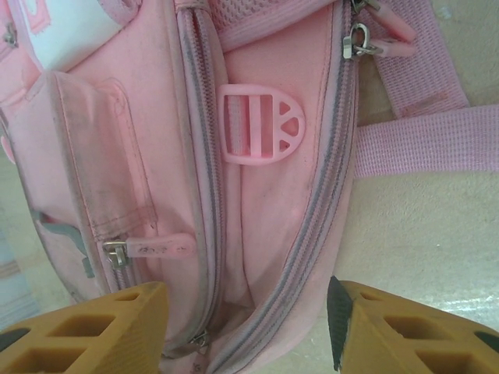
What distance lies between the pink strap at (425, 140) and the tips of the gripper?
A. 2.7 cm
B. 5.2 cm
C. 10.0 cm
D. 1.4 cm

C

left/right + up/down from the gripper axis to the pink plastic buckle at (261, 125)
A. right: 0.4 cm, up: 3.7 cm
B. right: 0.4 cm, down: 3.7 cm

A

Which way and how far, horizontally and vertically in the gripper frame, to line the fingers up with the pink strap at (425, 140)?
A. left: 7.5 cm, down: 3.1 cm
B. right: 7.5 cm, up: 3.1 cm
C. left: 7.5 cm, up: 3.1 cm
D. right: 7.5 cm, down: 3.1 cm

B

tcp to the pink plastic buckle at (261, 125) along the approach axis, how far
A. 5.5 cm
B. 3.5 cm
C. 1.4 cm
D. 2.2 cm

A

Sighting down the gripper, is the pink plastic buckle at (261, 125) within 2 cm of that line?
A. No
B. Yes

A

